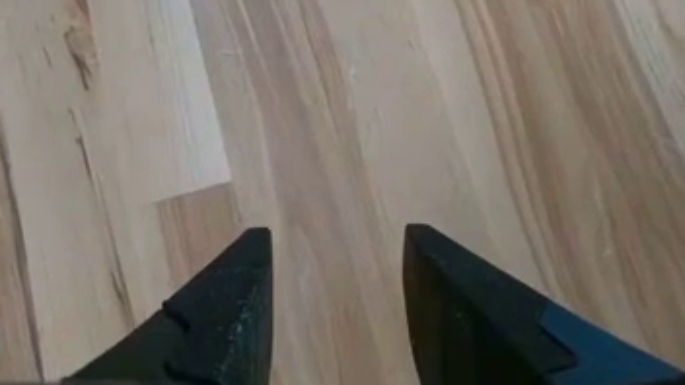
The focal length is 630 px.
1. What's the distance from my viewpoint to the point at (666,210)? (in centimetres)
Approximately 24.1 cm
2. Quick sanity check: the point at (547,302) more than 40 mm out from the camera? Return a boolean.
True
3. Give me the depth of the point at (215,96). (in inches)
Approximately 10.0 in
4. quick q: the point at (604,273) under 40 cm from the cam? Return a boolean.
True
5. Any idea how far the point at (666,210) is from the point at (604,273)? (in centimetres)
Approximately 3.3 cm
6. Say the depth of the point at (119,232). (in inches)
Approximately 9.6 in
